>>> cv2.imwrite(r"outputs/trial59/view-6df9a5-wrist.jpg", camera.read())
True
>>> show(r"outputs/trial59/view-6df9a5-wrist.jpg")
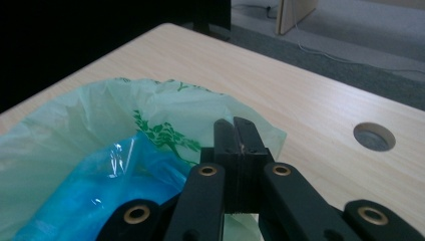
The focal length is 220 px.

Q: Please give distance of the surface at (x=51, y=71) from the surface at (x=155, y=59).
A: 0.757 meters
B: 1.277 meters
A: A
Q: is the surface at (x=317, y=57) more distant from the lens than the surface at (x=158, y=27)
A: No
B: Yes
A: B
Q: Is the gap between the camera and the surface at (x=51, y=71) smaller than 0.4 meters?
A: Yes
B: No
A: B
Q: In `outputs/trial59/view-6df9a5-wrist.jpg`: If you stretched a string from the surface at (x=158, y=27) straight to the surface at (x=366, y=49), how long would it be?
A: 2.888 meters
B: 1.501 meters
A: B
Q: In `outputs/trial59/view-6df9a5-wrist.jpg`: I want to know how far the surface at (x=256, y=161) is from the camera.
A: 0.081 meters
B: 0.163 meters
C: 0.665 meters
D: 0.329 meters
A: A
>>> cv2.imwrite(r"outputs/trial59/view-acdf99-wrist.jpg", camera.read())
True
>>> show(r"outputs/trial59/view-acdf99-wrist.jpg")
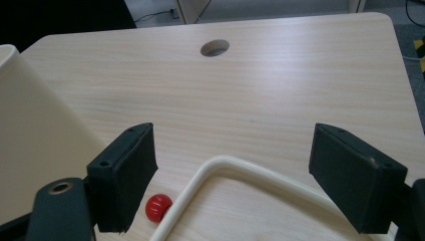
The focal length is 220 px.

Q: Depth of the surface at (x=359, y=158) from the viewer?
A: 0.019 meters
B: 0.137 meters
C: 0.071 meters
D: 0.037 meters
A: C
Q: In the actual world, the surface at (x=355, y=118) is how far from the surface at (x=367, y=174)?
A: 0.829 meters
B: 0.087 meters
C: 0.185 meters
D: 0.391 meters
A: C
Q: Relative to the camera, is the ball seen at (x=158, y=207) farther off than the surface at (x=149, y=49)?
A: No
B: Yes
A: A
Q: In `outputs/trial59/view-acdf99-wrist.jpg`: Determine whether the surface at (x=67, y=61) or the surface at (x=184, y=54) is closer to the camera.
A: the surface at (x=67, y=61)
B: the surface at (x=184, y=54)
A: B
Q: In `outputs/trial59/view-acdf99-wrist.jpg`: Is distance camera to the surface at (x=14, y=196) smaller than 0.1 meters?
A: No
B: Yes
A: A
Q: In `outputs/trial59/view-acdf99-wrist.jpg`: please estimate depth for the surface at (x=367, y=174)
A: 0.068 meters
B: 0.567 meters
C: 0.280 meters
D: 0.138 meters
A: A
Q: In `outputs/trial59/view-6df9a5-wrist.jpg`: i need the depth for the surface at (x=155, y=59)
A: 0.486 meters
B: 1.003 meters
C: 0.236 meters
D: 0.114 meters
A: A
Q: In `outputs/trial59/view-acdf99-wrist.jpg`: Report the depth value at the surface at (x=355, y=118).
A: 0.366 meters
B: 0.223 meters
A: B
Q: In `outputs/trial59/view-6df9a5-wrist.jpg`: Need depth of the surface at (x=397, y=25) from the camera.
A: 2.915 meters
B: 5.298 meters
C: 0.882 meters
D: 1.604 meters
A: D
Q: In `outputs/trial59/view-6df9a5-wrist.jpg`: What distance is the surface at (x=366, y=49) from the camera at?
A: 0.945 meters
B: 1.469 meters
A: B
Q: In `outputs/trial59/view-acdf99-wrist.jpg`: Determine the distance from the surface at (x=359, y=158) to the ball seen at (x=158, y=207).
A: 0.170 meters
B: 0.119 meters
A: A
